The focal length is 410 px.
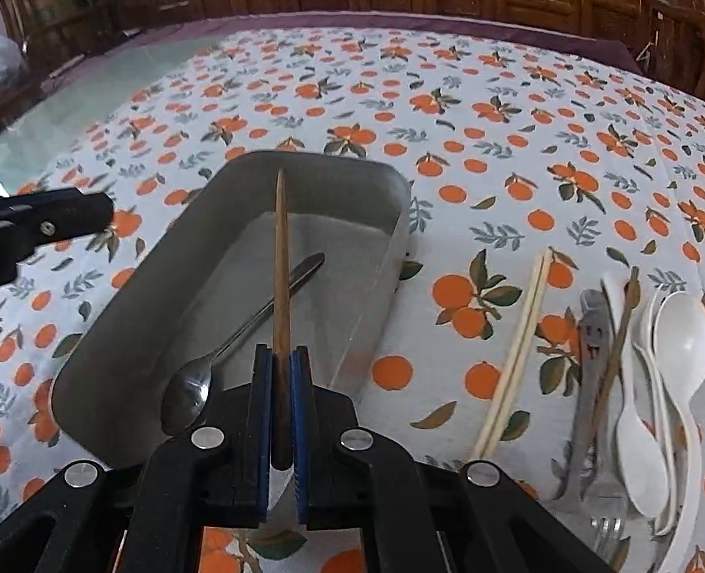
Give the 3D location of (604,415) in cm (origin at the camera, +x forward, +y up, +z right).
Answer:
(18.0, -7.0, 13.9)

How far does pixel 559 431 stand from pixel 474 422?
0.048 m

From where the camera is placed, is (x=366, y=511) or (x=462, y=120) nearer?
(x=366, y=511)

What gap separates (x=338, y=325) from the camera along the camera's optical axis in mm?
229

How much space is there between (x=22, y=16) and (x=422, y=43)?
1.833 metres

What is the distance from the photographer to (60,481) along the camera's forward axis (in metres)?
0.056

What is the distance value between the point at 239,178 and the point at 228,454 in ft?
0.718

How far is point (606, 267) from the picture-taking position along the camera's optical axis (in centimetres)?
24.3

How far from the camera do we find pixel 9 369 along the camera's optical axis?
211 millimetres

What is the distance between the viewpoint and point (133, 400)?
0.199 meters

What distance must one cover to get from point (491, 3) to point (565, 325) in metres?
1.157

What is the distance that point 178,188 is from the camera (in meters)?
0.329

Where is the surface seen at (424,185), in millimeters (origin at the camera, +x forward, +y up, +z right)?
(305, 77, 58)

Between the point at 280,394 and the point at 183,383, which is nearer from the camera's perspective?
the point at 280,394

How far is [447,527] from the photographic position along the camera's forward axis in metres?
0.071

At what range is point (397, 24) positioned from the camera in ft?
3.123

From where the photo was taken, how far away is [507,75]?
43.9 cm

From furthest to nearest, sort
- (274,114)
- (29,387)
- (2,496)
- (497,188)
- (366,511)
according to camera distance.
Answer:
(274,114)
(497,188)
(29,387)
(2,496)
(366,511)

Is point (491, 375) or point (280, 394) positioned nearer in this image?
point (280, 394)

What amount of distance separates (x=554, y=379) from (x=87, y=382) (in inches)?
9.52

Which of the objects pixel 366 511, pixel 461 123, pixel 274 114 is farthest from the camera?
pixel 274 114

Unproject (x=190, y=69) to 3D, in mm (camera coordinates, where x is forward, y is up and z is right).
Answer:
(549, 351, -251)

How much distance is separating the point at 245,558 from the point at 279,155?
236 mm
